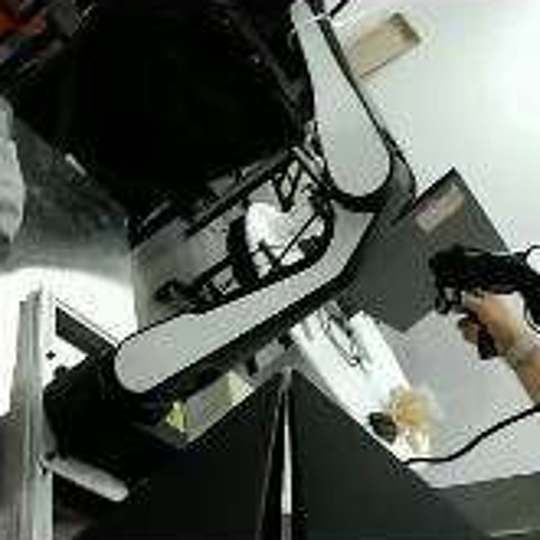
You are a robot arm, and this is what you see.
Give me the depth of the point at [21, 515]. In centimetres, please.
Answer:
approx. 64.8 centimeters
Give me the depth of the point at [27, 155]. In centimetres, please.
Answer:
approx. 107.2 centimeters
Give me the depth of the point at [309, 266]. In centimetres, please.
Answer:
approx. 66.8 centimeters
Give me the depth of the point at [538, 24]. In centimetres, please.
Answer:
approx. 466.7 centimeters
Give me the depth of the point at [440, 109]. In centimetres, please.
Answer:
approx. 474.3 centimeters
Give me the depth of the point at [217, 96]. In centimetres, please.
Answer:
approx. 162.1 centimeters
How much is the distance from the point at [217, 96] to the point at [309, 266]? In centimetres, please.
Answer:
approx. 102.7 centimeters
